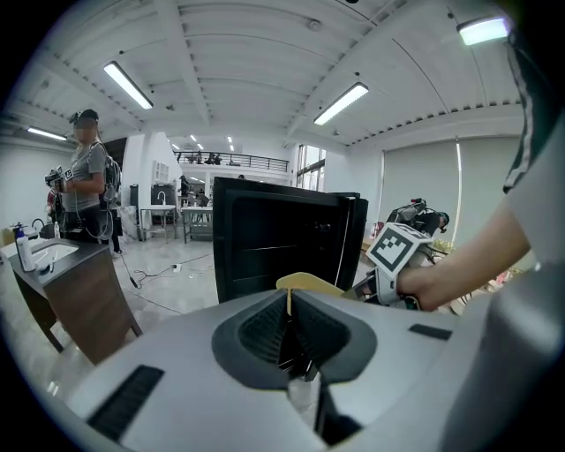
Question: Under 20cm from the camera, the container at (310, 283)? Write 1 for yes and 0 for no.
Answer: 0

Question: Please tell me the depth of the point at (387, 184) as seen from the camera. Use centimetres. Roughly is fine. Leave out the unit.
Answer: 258

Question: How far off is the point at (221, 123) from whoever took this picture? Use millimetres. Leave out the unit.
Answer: 2444

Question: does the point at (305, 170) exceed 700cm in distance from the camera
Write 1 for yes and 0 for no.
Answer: 0

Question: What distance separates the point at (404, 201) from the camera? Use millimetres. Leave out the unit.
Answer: 2224

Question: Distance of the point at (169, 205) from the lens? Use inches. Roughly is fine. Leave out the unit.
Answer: 97

